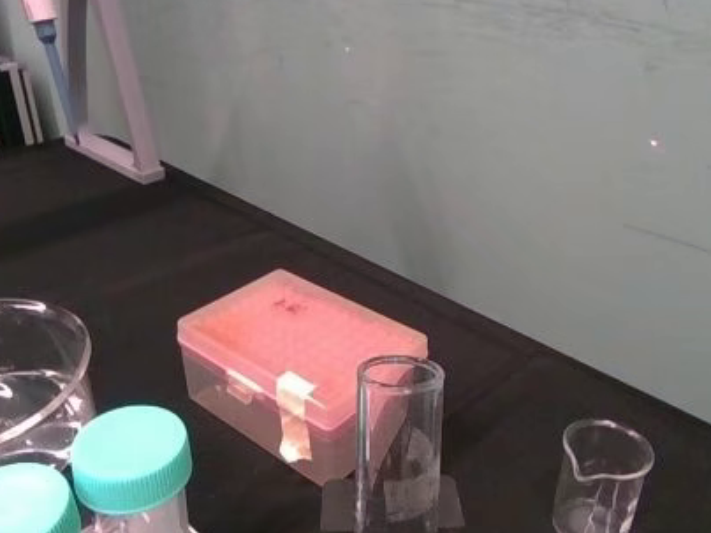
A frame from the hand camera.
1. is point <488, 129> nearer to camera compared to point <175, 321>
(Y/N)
N
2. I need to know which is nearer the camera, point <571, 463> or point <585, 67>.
The closer one is point <571, 463>.
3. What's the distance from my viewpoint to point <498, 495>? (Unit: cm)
35.2 centimetres from the camera.
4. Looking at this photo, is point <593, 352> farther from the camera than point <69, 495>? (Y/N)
Y
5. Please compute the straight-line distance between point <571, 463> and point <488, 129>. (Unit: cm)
Just about 52.7 centimetres.
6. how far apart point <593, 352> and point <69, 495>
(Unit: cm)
Straight line: 69.0 centimetres.
